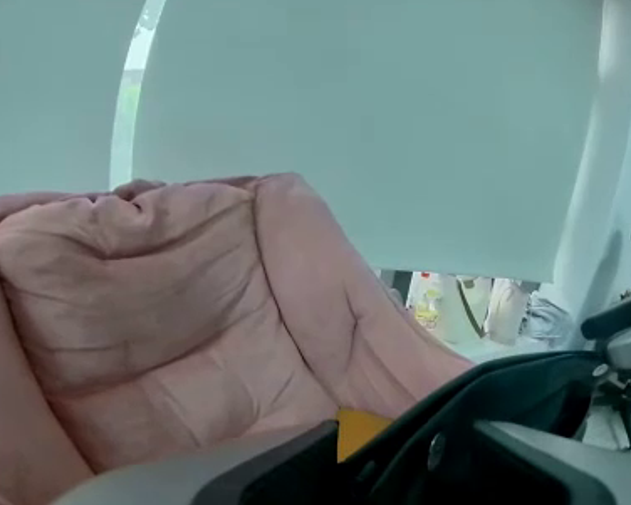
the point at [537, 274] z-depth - 91.6 cm
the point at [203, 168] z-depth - 64.9 cm
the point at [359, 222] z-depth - 74.7 cm
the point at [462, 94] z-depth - 68.7 cm
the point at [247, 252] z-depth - 44.3 cm
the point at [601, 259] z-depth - 74.7 cm
